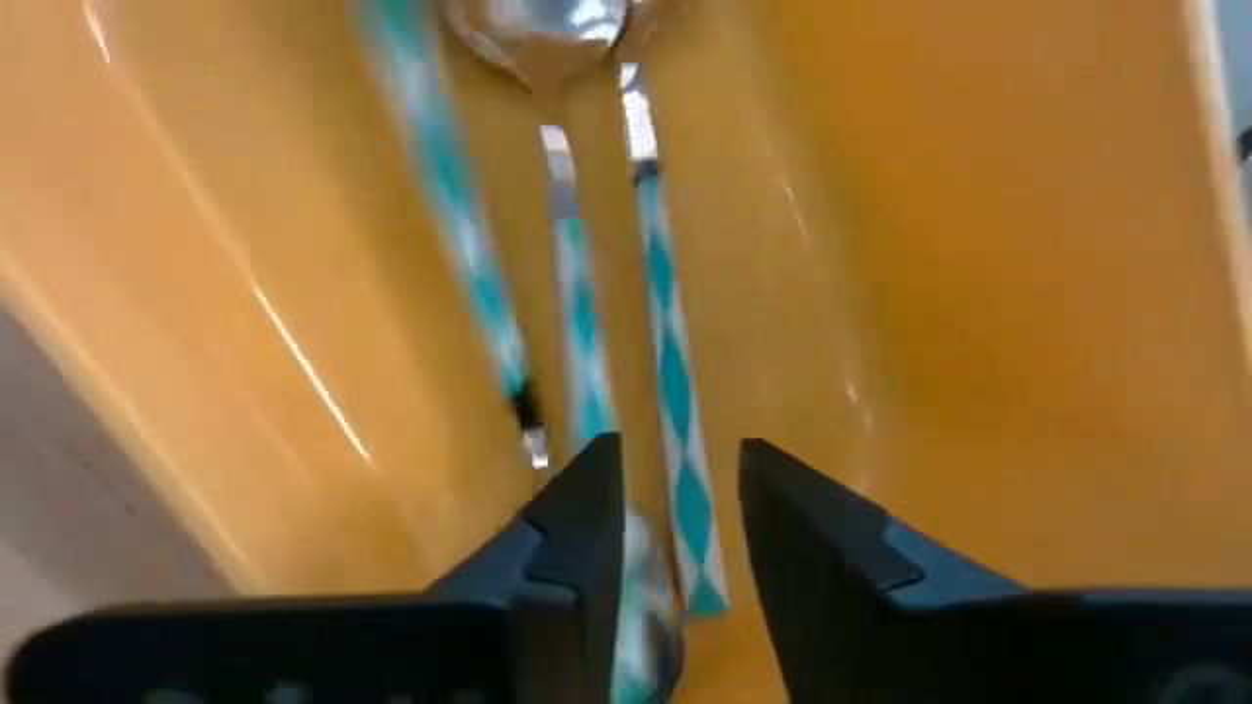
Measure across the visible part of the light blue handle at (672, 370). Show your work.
Actual size ~ 9.9 cm
Endpoints: (643, 172), (708, 615)
Apparent size = sqrt((708 - 643)**2 + (615 - 172)**2) = 448 px
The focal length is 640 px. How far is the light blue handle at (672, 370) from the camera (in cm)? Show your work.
Distance = focal length * actual size / apparent size = 640 * 9.9 / 448 = 14.1 cm
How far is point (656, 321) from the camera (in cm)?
13.7
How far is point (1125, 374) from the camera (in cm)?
10.5
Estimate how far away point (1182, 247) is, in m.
0.091
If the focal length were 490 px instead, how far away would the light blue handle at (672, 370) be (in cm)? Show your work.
Distance = focal length * actual size / apparent size = 490 * 9.9 / 448 = 10.8 cm
